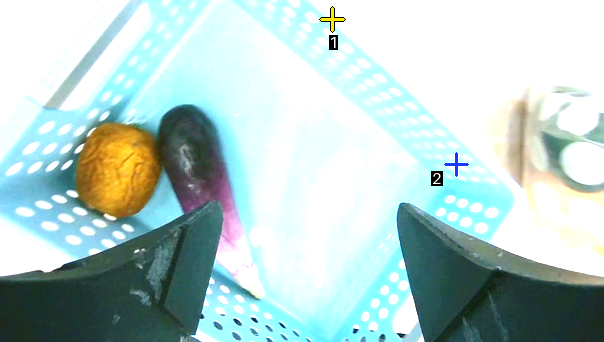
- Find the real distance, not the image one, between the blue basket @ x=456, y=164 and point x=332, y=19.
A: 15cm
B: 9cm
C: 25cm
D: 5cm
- A: 15cm
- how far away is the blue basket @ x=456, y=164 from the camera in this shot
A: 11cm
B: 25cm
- B: 25cm
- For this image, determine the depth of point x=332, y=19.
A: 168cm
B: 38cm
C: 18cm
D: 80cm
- C: 18cm
